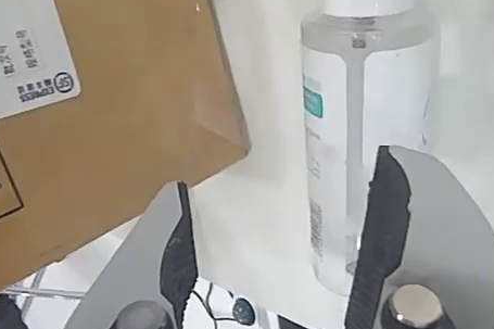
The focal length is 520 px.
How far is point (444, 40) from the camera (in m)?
0.157
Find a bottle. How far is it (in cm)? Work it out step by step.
Position in the image: (370, 41)
Edges: (302, 54), (435, 54)
Apparent size = 435 − 302 = 133 px
Physical size ≈ 3.9 cm
Distance = focal length × physical size / apparent size = 520 × 3.9 / 133 = 15.2 cm
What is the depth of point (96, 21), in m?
0.189
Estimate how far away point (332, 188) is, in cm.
16.6
